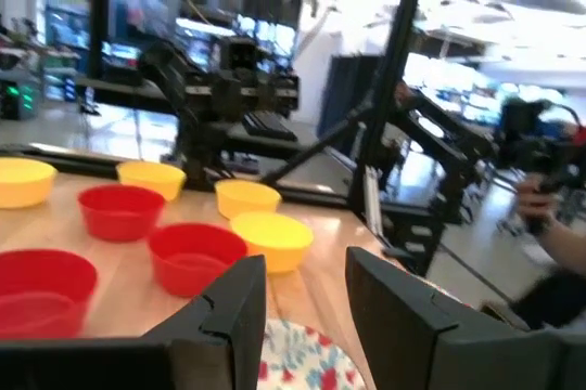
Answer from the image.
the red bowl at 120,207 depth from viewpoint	545 mm.
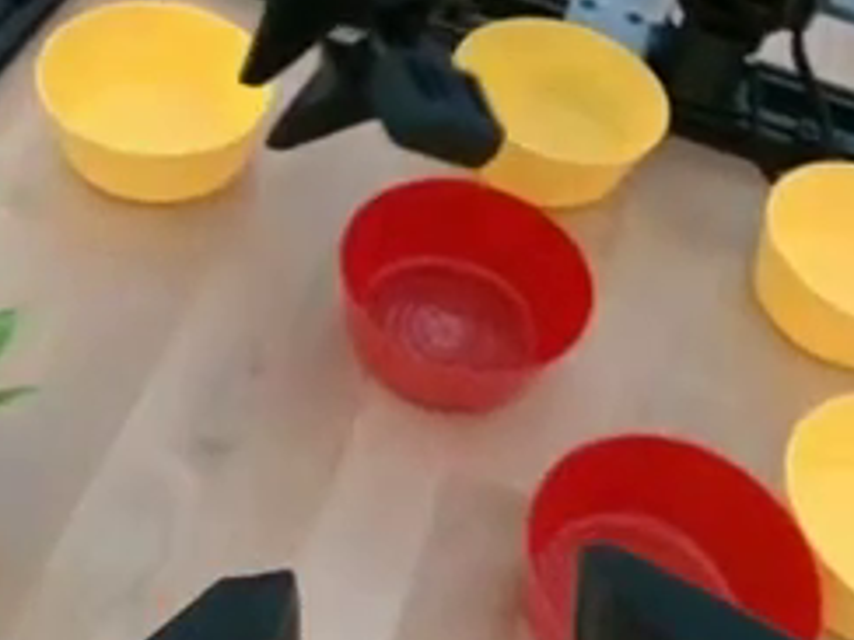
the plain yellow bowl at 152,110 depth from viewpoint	614 mm.
